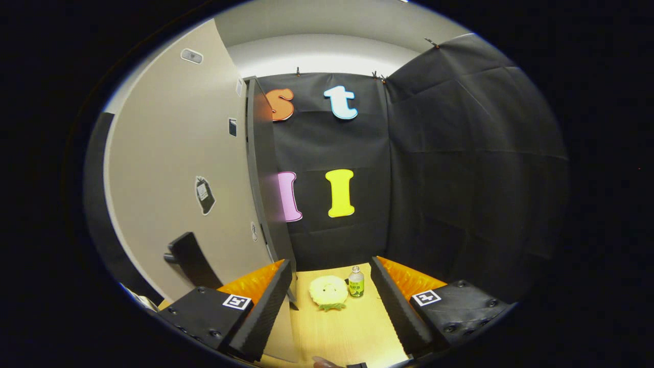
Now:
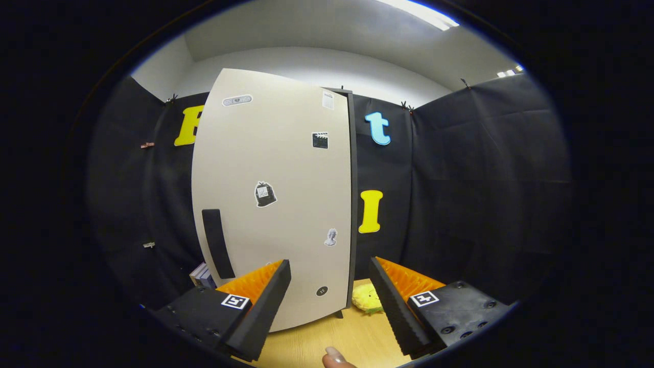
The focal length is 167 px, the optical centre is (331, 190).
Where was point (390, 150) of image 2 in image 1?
[359, 124]
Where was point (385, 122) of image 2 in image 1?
[350, 95]
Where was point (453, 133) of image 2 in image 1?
[429, 96]
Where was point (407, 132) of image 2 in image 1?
[381, 102]
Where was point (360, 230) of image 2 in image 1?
[331, 214]
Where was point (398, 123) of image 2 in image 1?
[368, 94]
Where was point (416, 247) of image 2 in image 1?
[401, 231]
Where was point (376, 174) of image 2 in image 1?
[343, 151]
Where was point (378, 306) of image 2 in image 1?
[333, 303]
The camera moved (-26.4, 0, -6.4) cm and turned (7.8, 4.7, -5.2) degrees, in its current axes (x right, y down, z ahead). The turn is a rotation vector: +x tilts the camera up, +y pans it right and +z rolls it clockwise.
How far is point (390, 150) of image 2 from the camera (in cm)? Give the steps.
In image 1: (359, 124)
Lens distortion: too large to triangulate
Depth by eye ≈ 100.8 cm
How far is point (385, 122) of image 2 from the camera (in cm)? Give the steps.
In image 1: (350, 95)
Lens distortion: too large to triangulate
Depth by eye ≈ 99.3 cm
